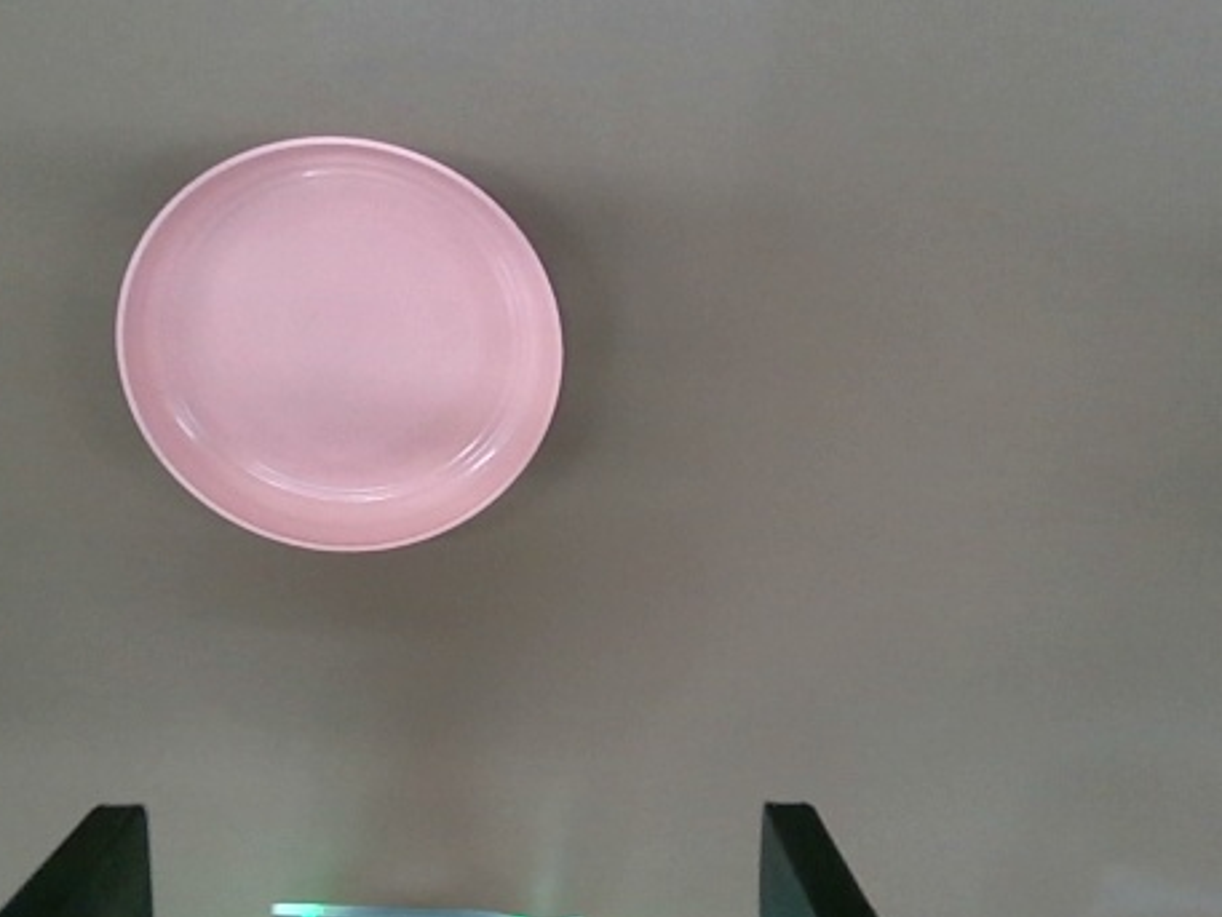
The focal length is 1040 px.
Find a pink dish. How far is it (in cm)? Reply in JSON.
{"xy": [340, 340], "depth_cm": 48.3}
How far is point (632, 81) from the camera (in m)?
0.45
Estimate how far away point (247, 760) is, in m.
0.58
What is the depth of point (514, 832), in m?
0.62
